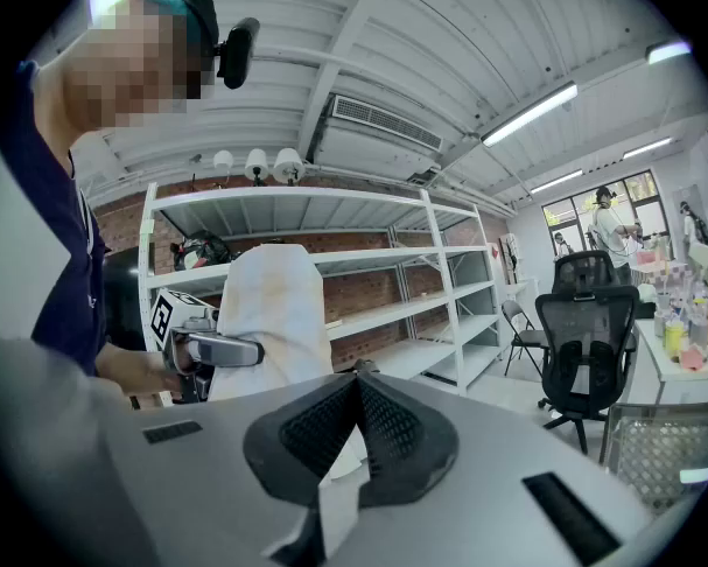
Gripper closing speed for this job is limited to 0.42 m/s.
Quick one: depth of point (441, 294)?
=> Approximately 5 feet.
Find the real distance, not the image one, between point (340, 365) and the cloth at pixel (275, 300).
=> Approximately 5 feet.
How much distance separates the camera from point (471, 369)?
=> Approximately 5 feet.
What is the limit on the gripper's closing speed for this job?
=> The gripper's closing speed is limited to 0.42 m/s.
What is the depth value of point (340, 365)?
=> Approximately 5 feet.
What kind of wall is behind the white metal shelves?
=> A brick wall
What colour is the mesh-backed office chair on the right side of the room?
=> Black
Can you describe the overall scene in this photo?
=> This is a wide-angle view of a bright indoor workspace with a white ceiling, strip lights and a brick wall behind white metal shelving. A person on the left, whose face is pixelated, is near a pale cloth and a grey handheld device, while dark textured gripper fingers fill the foreground. On the right there are chairs, a cluttered white table and people near a window.
